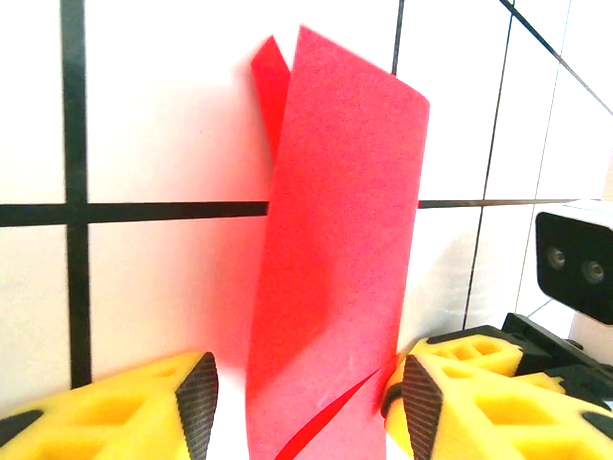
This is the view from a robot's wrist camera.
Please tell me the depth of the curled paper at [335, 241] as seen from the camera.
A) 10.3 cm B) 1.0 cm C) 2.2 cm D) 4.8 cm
A
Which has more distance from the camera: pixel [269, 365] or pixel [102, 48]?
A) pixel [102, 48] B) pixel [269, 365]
B
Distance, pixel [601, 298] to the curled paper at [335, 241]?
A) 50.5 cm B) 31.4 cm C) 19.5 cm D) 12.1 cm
D
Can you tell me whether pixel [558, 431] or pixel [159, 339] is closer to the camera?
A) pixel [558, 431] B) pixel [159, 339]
A
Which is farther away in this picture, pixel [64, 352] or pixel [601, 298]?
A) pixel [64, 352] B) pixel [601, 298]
B
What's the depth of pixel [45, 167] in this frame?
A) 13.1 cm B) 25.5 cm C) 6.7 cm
C
